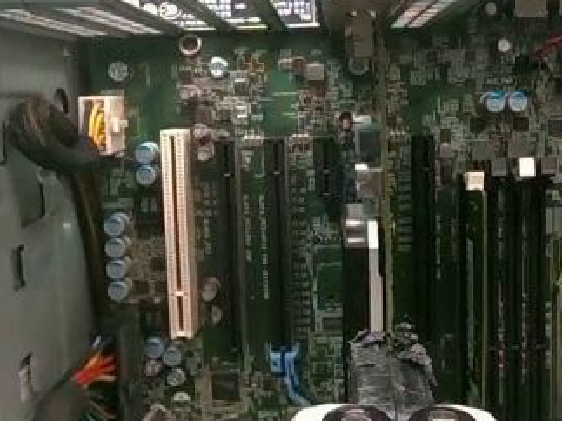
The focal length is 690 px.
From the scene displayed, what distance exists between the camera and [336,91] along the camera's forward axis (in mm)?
285

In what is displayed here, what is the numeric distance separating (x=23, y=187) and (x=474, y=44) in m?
0.182

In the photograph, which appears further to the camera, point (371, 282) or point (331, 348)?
point (331, 348)

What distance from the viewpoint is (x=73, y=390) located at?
258 mm

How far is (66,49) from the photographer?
0.280 metres

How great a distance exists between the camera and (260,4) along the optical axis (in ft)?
0.659

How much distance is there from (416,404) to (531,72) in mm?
183

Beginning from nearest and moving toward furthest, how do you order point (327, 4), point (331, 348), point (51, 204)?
1. point (327, 4)
2. point (51, 204)
3. point (331, 348)

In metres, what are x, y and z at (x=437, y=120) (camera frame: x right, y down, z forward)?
(0.066, -0.038, 0.283)

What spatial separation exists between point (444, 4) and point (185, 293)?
159 millimetres

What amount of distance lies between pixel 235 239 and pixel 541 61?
0.482ft

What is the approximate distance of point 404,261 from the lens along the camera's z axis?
0.294m

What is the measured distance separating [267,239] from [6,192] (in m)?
0.106

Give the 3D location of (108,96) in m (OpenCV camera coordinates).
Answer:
(-0.067, -0.045, 0.274)

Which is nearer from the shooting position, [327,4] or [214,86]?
[327,4]

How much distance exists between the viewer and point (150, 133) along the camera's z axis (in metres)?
0.293

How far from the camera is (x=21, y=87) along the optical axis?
0.803 ft

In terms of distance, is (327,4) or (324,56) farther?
(324,56)

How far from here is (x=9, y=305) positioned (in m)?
0.239

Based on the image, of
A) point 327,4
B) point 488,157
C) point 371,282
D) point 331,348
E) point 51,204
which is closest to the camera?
point 327,4

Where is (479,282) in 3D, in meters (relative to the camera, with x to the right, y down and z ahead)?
(0.083, 0.030, 0.283)

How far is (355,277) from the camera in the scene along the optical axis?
0.727 ft

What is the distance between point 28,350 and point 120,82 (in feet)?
0.364
